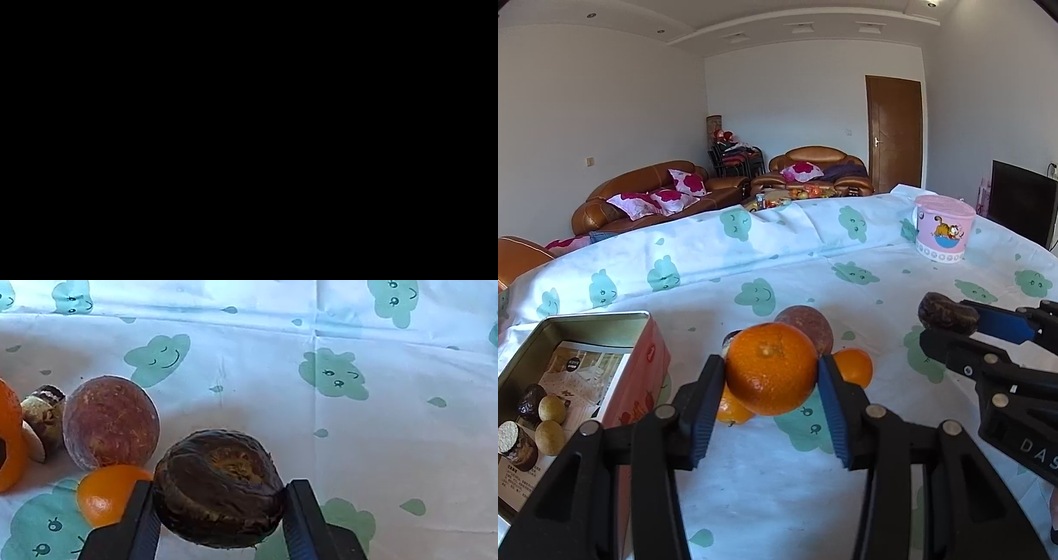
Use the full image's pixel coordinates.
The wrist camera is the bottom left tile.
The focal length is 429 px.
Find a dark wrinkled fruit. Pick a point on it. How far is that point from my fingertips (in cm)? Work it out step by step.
Where the fingertips would meet: at (221, 498), depth ≈ 12.9 cm
Dark wrinkled fruit: at (220, 496), depth ≈ 10.2 cm
Forward = object depth - fingertip depth = 10.2 - 12.9 = -2.7 cm
Right of the fingertips ≈ 0.0 cm
Down from the fingertips ≈ -0.8 cm
Straight-line distance = √(forward² + right² + down²) = √((-2.7)² + 0.0² + (-0.8)²) = 2.8 cm
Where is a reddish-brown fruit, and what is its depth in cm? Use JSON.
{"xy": [111, 419], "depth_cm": 18.6}
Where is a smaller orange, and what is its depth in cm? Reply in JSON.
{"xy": [109, 493], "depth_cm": 16.5}
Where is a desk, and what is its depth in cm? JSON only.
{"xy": [422, 459], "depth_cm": 21.4}
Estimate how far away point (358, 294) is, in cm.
33.1
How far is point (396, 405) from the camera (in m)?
0.26
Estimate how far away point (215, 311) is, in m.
0.35
